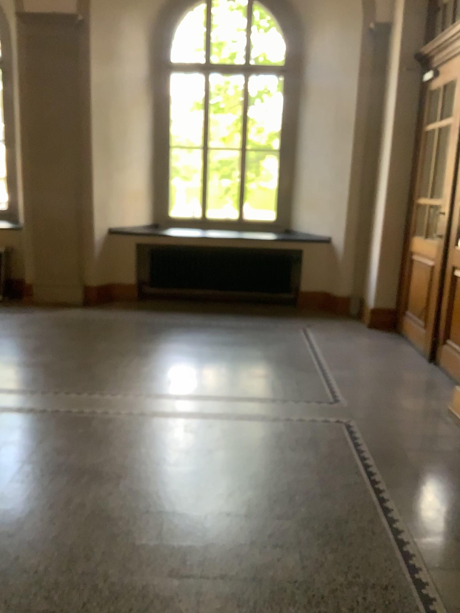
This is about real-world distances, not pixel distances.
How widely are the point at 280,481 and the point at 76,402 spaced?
5.23 ft

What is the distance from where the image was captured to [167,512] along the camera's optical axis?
2.37 m

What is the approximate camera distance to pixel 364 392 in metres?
3.88

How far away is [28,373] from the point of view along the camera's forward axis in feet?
13.3

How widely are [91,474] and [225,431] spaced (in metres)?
0.87

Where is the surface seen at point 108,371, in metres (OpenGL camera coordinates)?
(-0.97, -0.57, -4.15)

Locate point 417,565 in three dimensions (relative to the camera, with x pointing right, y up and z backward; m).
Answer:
(0.76, -1.07, -2.10)

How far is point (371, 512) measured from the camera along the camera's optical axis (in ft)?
7.93

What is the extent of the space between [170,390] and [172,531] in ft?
5.28

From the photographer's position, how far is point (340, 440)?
3.12 metres

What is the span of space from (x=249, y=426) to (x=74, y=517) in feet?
4.18

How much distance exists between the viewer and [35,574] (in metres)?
1.97

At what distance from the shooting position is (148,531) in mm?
2236

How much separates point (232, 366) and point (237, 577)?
2.39 meters

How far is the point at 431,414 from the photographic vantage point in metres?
3.56

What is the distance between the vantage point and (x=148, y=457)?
2855 mm

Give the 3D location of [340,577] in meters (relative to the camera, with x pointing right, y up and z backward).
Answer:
(0.43, -1.07, -2.01)
